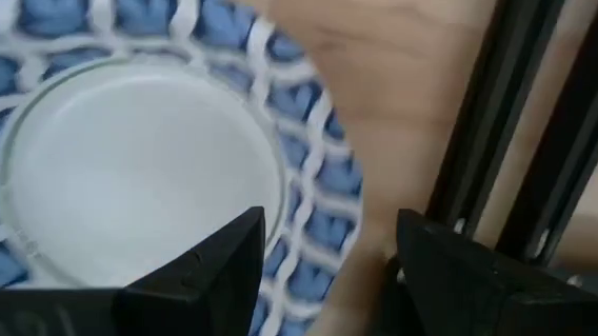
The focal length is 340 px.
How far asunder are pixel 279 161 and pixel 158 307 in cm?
12.7

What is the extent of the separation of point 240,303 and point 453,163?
14.0cm

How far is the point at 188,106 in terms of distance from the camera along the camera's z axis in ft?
0.51

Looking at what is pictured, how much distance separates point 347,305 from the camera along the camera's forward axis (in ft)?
0.69

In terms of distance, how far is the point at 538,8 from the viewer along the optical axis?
14.7 cm

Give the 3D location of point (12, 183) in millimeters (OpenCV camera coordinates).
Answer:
(-135, 7, 159)

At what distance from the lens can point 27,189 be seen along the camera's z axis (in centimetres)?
16.1

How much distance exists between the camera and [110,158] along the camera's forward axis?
16.0cm

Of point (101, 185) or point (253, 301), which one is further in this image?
point (101, 185)

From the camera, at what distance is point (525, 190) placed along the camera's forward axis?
18.7 centimetres

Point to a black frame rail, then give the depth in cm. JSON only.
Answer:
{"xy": [506, 110], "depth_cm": 16.2}

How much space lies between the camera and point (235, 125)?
0.531 ft

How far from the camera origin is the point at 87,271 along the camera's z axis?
0.18m

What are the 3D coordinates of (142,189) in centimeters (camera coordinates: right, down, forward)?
(-7.7, 1.0, 16.7)

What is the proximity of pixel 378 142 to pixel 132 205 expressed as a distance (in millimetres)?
128

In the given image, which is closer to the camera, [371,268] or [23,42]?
[23,42]
